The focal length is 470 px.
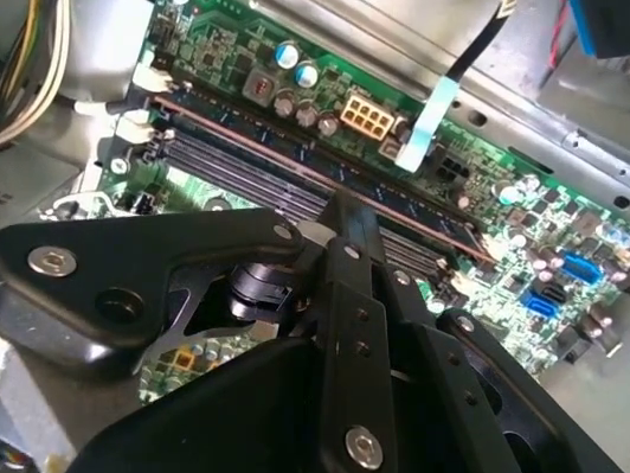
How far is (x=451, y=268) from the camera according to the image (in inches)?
8.18

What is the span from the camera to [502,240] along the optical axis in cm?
21.2

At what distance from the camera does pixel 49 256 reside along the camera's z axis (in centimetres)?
7.2

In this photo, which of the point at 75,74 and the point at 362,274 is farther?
the point at 75,74

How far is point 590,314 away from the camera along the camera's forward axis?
0.230 meters

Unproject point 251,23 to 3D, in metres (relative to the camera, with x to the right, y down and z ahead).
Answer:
(-0.023, -0.078, 0.171)

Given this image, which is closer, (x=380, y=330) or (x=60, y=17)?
(x=380, y=330)

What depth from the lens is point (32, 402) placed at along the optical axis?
0.210 ft

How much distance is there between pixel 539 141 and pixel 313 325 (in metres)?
0.159

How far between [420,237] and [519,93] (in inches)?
2.96

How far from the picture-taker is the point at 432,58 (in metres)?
0.189

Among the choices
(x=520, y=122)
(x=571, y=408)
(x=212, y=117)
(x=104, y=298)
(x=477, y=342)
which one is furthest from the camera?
(x=571, y=408)

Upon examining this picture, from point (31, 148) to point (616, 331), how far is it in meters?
0.281

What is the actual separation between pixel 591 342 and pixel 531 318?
0.032 metres

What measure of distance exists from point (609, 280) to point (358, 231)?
0.157 meters

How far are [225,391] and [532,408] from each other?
6.3 centimetres

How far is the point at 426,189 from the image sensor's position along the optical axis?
0.200 metres

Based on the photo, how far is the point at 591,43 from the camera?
149mm

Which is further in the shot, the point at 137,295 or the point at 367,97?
the point at 367,97

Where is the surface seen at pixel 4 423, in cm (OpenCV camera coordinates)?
(-4.8, 2.9, 7.3)

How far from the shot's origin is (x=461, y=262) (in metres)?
0.207

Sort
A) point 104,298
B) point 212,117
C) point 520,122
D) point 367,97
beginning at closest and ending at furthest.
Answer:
point 104,298
point 212,117
point 367,97
point 520,122

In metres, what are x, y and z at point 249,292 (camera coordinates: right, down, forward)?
(-0.015, 0.013, 0.107)
